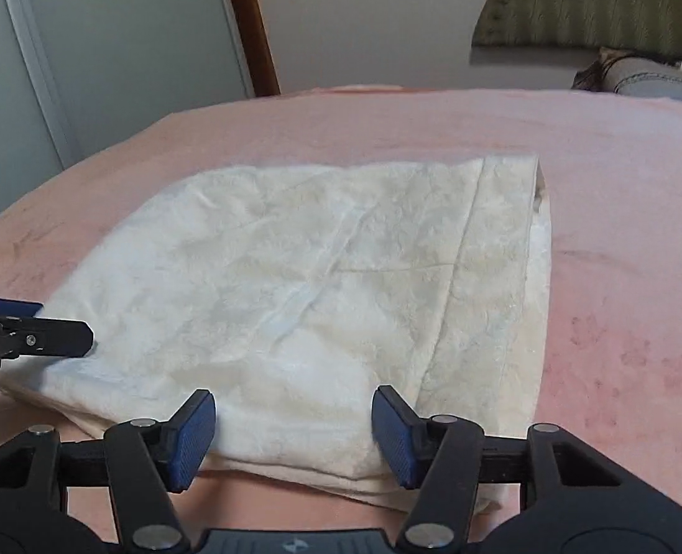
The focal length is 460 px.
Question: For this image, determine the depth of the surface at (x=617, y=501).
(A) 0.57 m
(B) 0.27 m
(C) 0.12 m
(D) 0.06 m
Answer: (D) 0.06 m

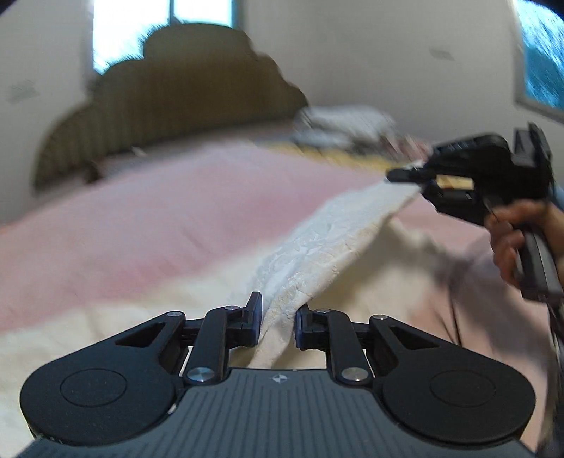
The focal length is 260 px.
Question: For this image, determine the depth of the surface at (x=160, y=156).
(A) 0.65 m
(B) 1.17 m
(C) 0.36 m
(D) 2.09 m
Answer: (B) 1.17 m

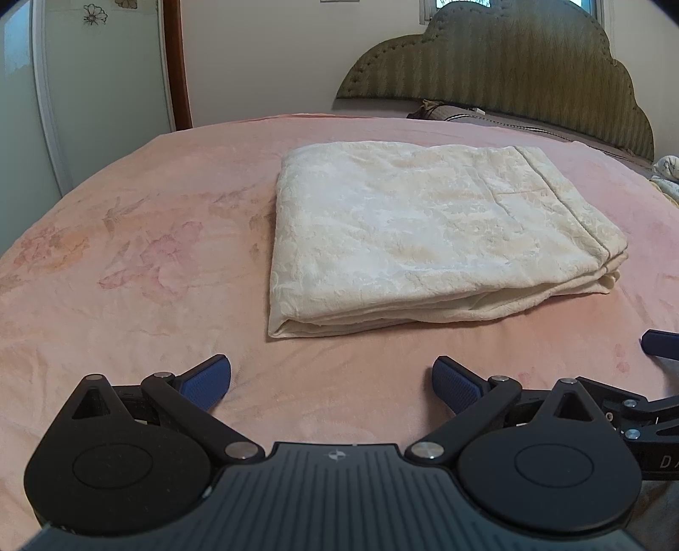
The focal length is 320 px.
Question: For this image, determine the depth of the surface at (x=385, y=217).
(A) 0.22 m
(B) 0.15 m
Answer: (A) 0.22 m

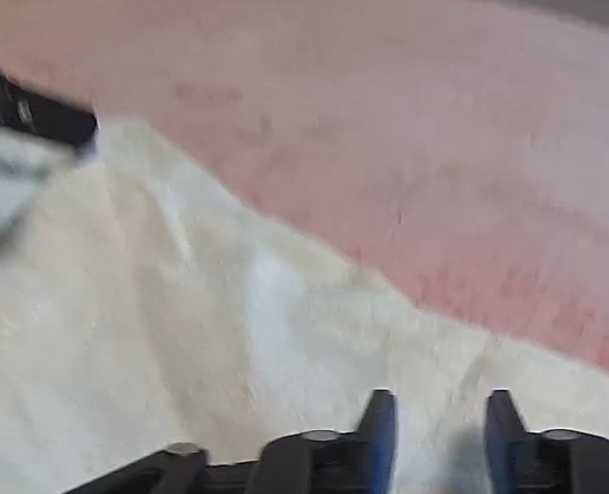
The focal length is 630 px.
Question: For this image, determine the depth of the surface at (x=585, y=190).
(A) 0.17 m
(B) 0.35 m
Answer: (B) 0.35 m

